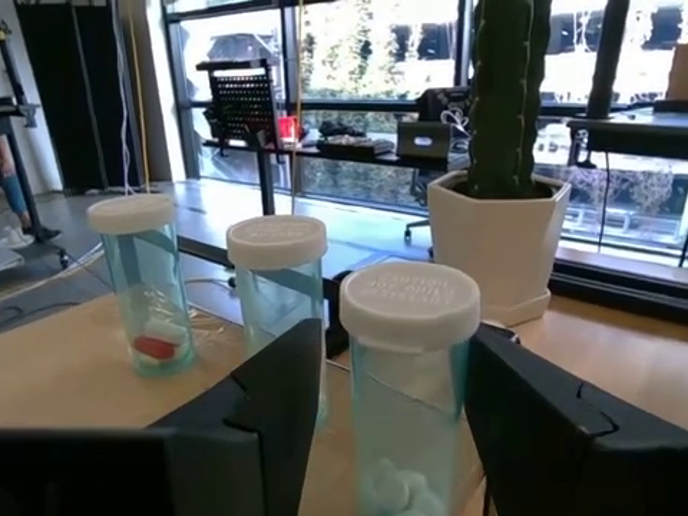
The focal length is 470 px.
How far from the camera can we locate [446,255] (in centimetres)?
50.3

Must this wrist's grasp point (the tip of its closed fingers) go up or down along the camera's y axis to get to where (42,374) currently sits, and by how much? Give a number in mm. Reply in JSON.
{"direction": "down", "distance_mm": 23}

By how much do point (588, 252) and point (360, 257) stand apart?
235.6 centimetres

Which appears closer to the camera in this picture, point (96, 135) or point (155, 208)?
point (155, 208)

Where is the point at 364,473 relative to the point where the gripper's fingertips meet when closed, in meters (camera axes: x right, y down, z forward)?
(-0.007, 0.032, 0.001)

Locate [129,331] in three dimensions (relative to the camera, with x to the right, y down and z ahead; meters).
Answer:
(-0.078, 0.027, 0.169)

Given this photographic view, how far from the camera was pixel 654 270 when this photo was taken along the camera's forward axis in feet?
1.92

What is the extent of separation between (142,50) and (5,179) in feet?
5.75

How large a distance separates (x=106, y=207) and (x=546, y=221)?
400 millimetres

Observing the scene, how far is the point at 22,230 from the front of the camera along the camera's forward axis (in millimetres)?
3096

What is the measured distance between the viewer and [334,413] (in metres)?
0.15

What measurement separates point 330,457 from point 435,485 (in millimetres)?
36

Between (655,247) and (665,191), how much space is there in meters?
0.35

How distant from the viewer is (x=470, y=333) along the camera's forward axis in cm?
9.1

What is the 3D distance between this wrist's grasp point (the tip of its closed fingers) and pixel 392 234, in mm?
3265

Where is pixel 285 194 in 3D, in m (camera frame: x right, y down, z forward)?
(-0.482, -0.530, 3.876)

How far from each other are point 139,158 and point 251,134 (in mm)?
2235

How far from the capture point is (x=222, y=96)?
248.2cm

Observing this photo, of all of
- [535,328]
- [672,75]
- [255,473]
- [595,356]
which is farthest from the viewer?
[672,75]

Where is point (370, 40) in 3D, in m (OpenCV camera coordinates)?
(0.192, -1.567, 3.346)

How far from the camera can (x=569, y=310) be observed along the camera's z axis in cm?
51.7

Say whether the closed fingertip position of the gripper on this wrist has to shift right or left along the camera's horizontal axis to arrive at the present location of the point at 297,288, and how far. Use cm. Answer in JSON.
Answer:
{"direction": "left", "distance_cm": 2.4}

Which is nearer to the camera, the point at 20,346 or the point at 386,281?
the point at 386,281

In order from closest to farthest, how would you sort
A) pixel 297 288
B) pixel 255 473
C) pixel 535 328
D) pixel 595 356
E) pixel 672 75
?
pixel 255 473 → pixel 297 288 → pixel 595 356 → pixel 535 328 → pixel 672 75

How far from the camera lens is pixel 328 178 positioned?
148.41 inches

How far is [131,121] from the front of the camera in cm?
402.5

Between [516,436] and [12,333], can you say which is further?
[12,333]
